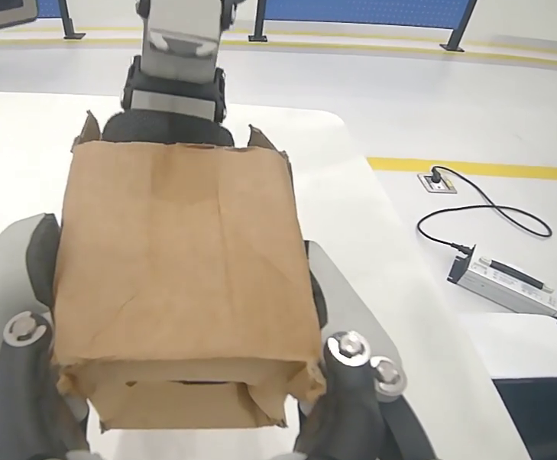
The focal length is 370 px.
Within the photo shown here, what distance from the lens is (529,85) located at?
269.7 cm

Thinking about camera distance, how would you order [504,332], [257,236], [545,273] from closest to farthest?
1. [257,236]
2. [504,332]
3. [545,273]

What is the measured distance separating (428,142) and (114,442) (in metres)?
1.997

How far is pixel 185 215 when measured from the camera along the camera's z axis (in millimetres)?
106

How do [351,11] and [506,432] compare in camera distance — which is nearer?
[506,432]

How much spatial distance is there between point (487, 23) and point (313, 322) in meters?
3.783

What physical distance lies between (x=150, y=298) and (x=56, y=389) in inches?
1.17

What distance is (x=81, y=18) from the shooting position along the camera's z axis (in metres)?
2.512

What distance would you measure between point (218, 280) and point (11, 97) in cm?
58.5

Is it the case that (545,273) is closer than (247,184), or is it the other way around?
(247,184)

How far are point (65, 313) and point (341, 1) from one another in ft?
10.745

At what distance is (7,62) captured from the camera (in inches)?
82.91

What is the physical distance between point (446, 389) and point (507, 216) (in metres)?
1.497

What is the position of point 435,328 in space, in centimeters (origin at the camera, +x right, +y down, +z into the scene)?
(12.3, 7.9, 32.0)

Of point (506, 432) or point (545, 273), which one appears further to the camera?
point (545, 273)

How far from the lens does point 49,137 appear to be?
0.418 metres

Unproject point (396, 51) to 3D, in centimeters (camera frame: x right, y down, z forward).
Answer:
(84.9, -130.7, 295.8)

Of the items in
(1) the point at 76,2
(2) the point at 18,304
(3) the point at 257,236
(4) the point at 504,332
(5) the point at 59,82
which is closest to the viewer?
(2) the point at 18,304

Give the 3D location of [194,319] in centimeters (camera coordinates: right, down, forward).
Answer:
(-2.0, 2.1, 8.6)

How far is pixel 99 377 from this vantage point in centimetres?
7.8

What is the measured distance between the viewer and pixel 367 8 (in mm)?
2916

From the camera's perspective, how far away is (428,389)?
0.903 feet

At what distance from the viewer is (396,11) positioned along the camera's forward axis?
296.4cm
